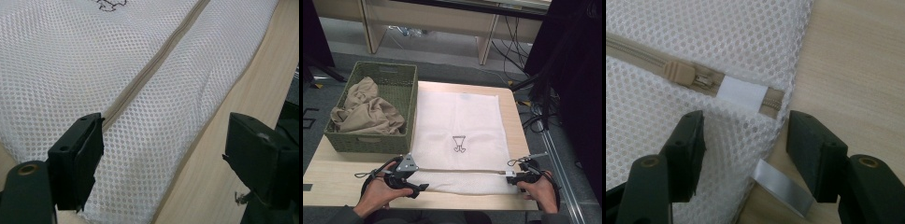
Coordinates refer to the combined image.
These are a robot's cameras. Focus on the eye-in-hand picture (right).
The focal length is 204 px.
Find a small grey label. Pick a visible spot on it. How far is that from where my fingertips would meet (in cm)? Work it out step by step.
Where the fingertips would meet: at (743, 127), depth ≈ 11.2 cm
Small grey label: at (782, 186), depth ≈ 9.5 cm
Ahead = object depth - fingertip depth = 9.5 - 11.2 = -1.7 cm
Right of the fingertips ≈ 1.7 cm
Down from the fingertips ≈ 2.6 cm
Straight-line distance = √(ahead² + right² + down²) = √((-1.7)² + 1.7² + 2.6²) = 3.5 cm
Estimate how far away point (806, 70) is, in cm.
11.5
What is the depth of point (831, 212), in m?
0.094
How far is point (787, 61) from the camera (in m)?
0.100
